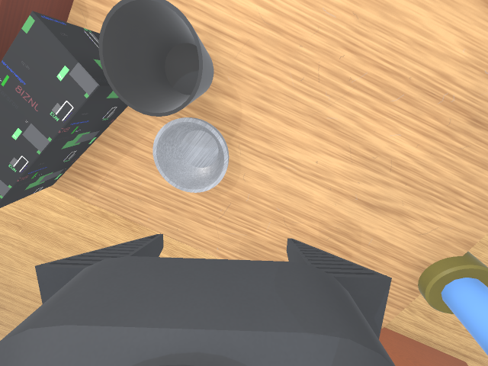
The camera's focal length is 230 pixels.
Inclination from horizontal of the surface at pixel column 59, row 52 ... 0°
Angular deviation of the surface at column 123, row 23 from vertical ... 8°
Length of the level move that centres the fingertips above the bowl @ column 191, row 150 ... 6.6 cm
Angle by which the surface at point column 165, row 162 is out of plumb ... 11°
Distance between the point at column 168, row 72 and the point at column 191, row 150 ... 9.3 cm
